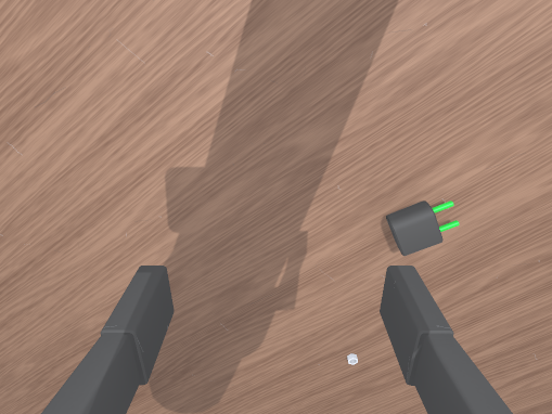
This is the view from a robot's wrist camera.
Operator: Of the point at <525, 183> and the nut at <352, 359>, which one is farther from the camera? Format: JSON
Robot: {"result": "nut at <352, 359>"}
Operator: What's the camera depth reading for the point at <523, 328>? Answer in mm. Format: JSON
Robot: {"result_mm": 328}
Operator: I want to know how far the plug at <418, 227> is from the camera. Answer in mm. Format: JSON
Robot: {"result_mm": 244}
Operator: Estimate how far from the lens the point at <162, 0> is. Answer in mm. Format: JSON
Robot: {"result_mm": 187}
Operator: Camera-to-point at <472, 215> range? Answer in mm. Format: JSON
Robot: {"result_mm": 262}
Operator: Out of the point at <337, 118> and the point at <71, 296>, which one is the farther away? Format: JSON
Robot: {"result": "point at <71, 296>"}
